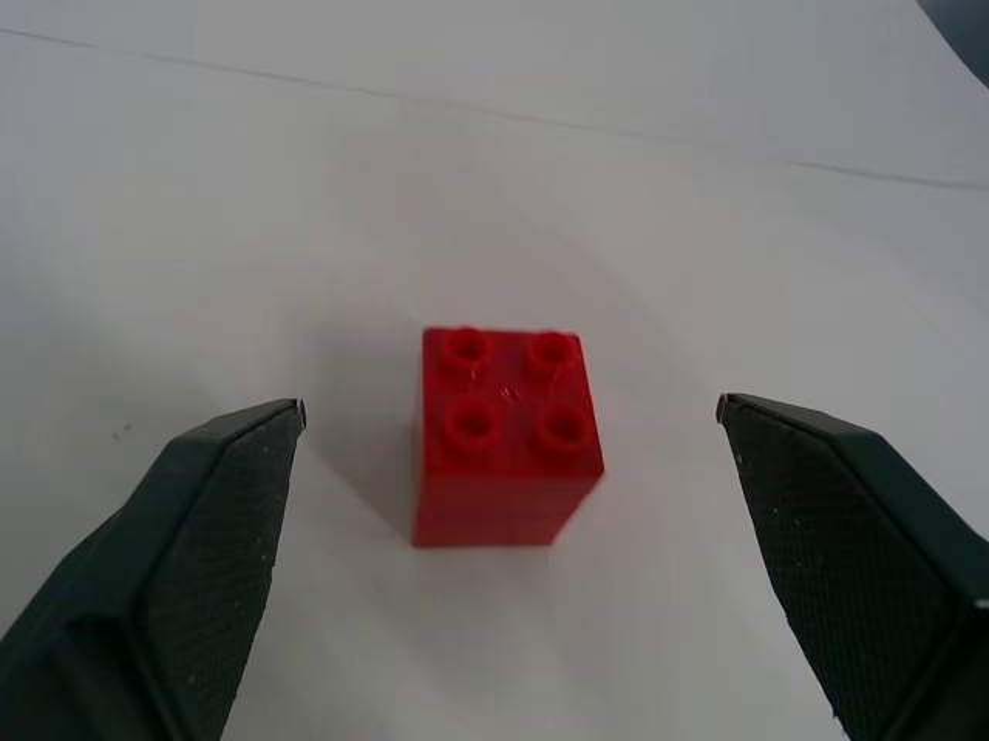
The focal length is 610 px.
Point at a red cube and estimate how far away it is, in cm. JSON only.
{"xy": [510, 446], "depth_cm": 10.4}
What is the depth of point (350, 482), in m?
0.132
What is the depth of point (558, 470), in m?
0.103
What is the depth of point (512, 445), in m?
0.104
